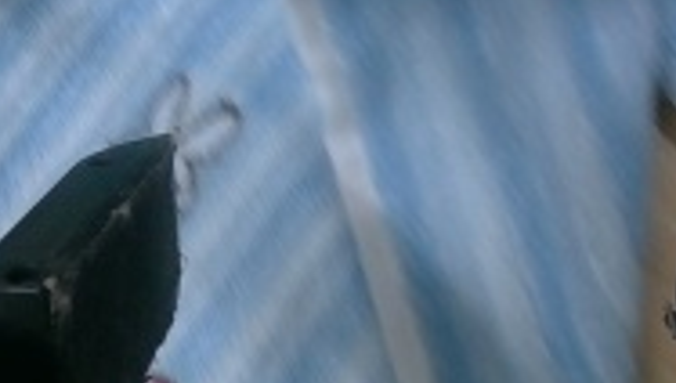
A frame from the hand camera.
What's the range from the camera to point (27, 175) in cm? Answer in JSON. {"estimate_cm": 16.1}
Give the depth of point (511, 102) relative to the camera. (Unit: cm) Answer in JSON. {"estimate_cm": 14.2}
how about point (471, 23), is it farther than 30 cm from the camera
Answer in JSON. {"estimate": false}
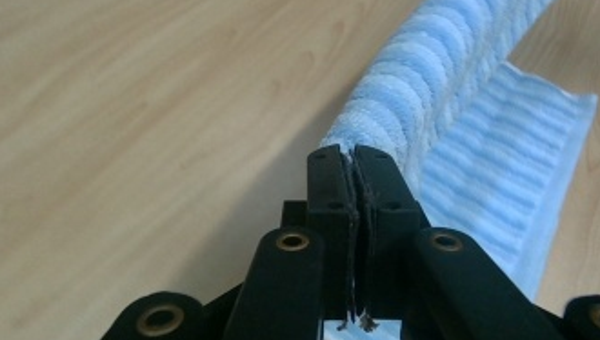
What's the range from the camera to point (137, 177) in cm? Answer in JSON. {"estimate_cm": 24.9}
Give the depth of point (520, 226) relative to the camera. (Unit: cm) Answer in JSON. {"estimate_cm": 24.6}
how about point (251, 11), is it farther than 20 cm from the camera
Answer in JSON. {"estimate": true}
